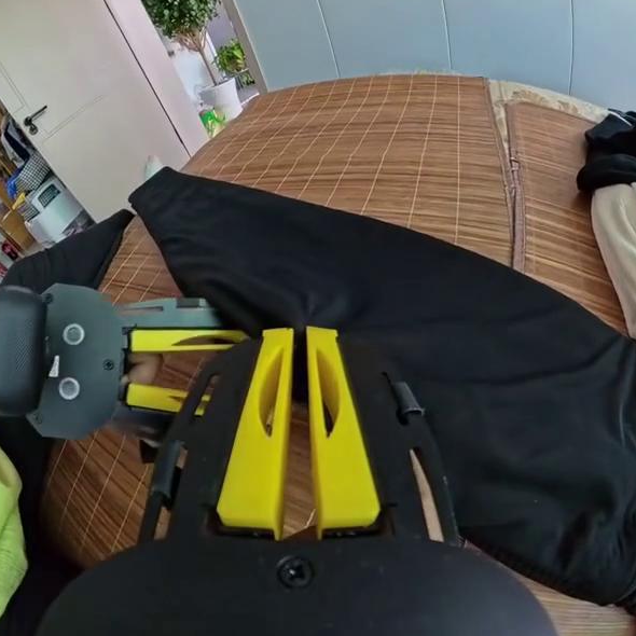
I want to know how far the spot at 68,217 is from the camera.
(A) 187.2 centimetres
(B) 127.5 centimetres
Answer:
A
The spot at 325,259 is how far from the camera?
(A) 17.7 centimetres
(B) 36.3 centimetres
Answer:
B
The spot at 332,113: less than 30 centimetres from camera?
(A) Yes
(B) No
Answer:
B
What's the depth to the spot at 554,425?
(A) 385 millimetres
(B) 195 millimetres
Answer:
B
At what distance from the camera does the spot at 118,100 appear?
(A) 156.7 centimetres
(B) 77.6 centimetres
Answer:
A
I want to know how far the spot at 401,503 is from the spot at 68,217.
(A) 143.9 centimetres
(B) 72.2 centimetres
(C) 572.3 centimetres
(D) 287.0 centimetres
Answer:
D
